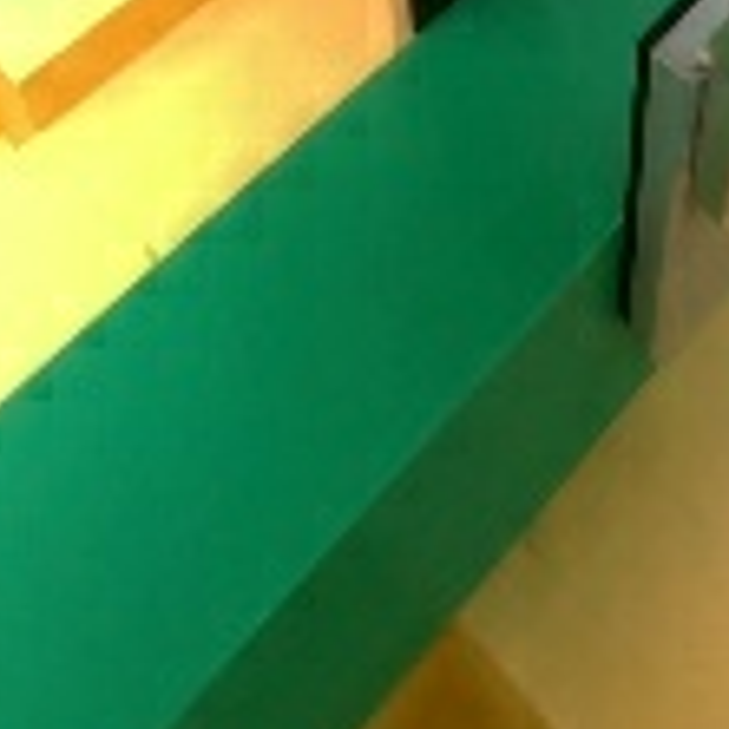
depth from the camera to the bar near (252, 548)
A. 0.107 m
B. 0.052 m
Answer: A
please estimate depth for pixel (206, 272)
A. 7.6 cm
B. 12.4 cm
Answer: B
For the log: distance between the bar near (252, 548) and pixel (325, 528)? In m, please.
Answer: 0.007 m.
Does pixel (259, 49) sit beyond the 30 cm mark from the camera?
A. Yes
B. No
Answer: B
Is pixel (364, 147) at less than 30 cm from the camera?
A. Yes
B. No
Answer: A
